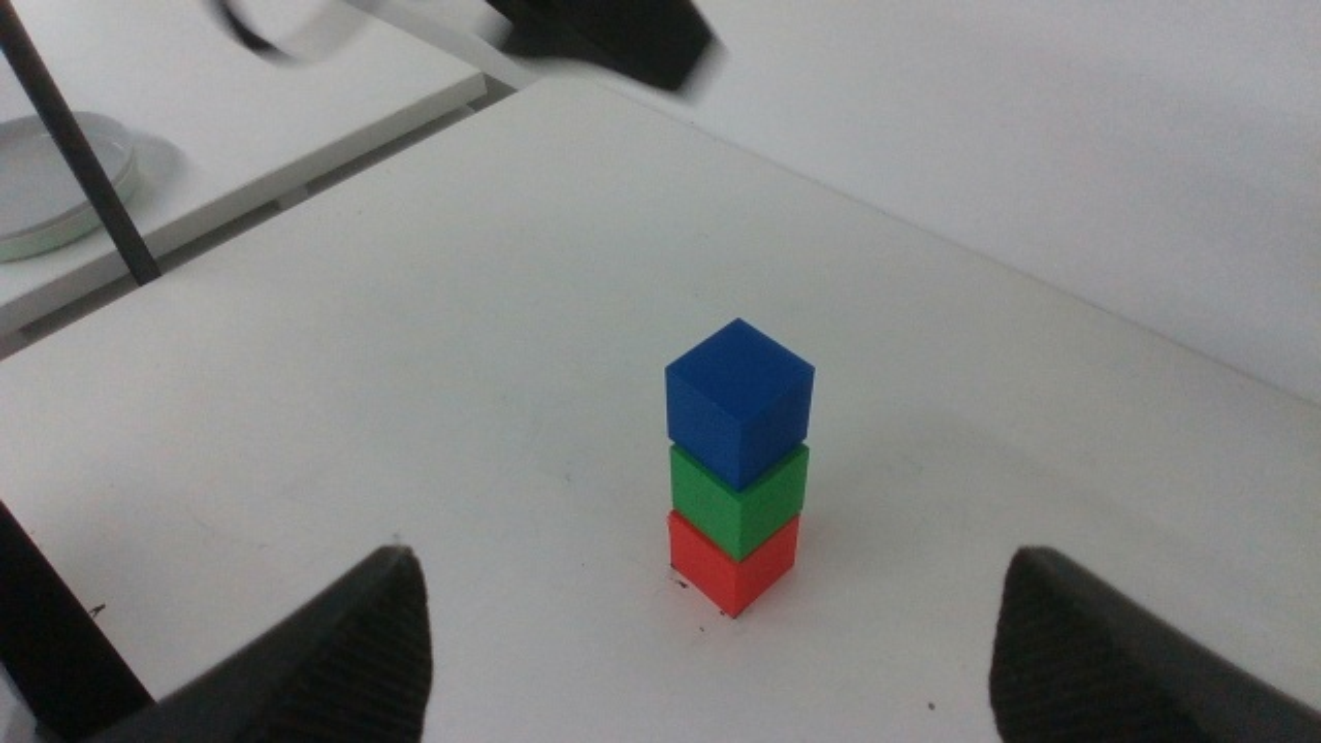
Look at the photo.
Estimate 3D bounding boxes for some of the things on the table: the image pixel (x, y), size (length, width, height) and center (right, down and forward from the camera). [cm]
- red cube: [731, 585]; [6.6, 3.4, 4.9]; [4.0, 10.7, 50.1] cm

